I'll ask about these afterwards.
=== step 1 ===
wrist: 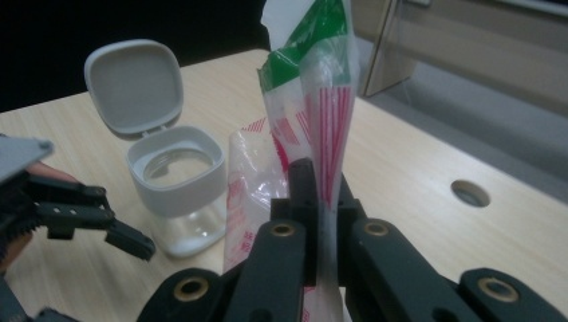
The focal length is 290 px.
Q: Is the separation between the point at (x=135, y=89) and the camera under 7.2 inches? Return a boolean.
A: false
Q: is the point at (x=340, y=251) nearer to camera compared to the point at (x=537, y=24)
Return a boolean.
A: true
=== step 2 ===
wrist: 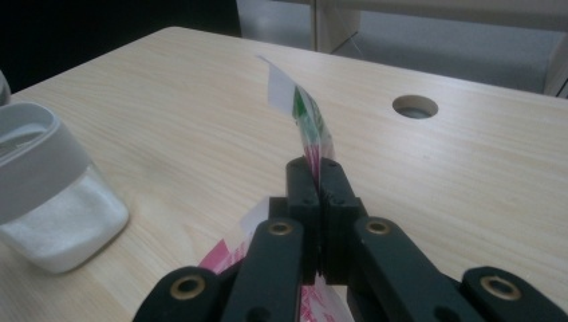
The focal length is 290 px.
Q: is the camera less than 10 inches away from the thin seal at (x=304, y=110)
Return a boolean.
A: true
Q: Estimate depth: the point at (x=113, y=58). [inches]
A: 21.0 inches
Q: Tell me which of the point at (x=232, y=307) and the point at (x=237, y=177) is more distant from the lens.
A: the point at (x=237, y=177)
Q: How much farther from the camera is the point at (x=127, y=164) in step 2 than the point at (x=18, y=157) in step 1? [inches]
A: 5.6 inches
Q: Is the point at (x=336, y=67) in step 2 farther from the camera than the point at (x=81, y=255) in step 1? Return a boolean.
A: true
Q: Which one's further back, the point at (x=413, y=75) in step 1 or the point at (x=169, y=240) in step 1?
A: the point at (x=413, y=75) in step 1
